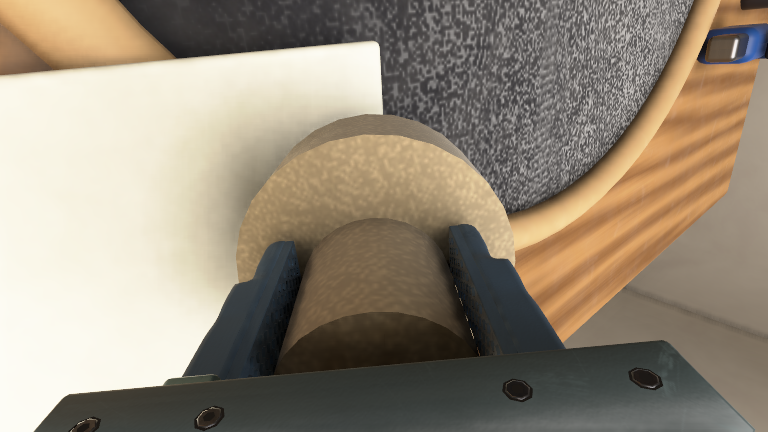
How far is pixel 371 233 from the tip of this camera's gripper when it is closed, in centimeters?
2.1

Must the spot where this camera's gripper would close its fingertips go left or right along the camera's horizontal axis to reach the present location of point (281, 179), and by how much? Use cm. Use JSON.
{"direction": "left", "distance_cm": 3.6}

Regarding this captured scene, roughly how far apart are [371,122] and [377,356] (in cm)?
10.8

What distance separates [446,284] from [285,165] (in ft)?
0.25

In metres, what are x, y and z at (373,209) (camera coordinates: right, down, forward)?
(-0.004, -0.002, 0.157)

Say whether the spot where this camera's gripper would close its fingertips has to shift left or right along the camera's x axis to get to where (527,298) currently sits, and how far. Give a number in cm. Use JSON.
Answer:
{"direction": "right", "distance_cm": 4.3}

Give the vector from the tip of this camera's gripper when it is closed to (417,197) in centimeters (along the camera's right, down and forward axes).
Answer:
(1.7, -2.3, -0.5)

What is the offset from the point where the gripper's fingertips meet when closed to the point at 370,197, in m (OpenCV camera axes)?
(-0.001, -0.023, -0.006)

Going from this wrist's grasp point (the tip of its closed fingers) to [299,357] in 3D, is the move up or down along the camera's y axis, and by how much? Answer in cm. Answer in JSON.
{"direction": "down", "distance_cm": 2.1}

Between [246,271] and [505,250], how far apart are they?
110 mm

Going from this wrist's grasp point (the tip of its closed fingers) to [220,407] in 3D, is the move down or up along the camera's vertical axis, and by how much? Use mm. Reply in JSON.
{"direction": "down", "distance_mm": 17}

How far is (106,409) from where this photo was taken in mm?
71

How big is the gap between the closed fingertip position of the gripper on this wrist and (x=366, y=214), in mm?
17

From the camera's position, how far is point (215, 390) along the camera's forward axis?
0.238 feet

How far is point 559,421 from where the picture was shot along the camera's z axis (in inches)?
2.40

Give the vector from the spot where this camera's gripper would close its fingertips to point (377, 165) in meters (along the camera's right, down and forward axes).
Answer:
(0.002, -0.035, -0.007)

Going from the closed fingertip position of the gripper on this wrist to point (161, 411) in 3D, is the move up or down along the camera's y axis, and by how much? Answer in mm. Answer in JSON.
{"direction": "down", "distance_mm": 18}

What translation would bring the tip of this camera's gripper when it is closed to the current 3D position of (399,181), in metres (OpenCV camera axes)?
(0.010, -0.029, -0.006)

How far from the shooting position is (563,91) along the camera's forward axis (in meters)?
0.44

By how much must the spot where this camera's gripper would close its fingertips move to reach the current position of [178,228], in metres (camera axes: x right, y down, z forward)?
(-0.094, -0.010, 0.033)
